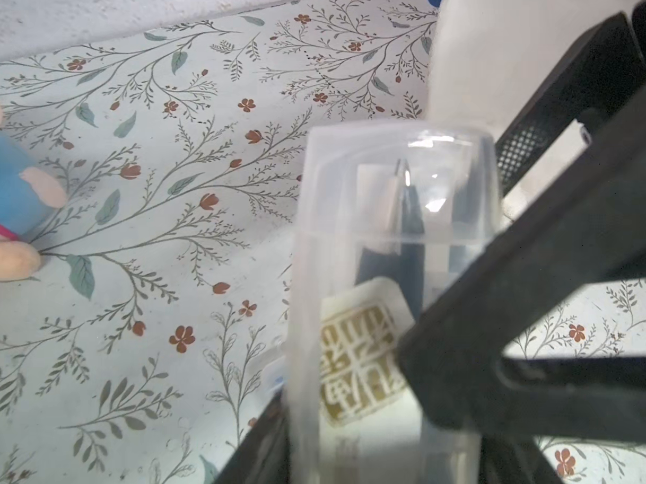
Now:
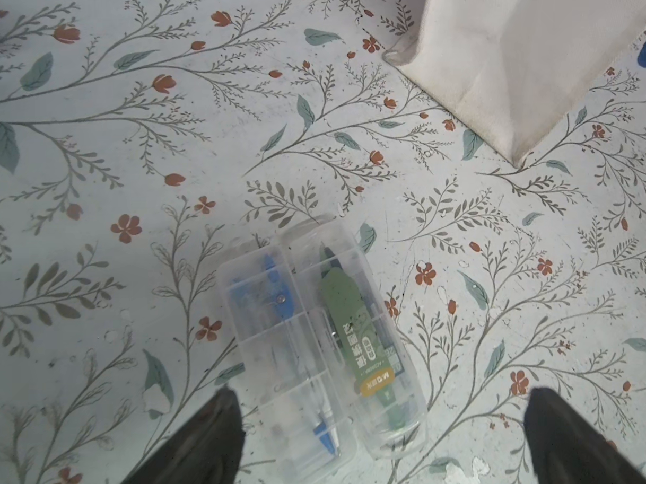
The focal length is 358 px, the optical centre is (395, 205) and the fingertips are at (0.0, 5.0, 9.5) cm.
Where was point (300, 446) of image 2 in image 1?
out of view
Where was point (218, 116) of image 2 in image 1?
[255, 224]
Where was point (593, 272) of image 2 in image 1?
[629, 332]
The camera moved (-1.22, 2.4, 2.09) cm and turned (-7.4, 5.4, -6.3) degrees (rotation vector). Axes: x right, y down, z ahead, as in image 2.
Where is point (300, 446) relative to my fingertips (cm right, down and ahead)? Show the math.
In image 1: out of view, so can't triangulate
Estimated depth ≈ 19.0 cm
Right of the camera ≈ -5.0 cm
Down from the camera ≈ 12.0 cm
Offset = (right, down, depth) - fingertips = (-5.0, 12.0, 19.0) - (0.0, 5.0, 9.5) = (-5.0, 7.0, 9.5) cm
Is that point where the fingertips would close? no
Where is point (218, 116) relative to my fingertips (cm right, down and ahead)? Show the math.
In image 1: (255, 224)
Lens distortion: small, but non-square pixels can throw off triangulation
Estimated depth ≈ 25.9 cm
Right of the camera ≈ -12.8 cm
Down from the camera ≈ -6.0 cm
Offset = (right, down, depth) - fingertips = (-12.8, -6.0, 25.9) - (0.0, 5.0, 9.5) = (-12.8, -11.0, 16.4) cm
Is that point where the fingertips would close? no
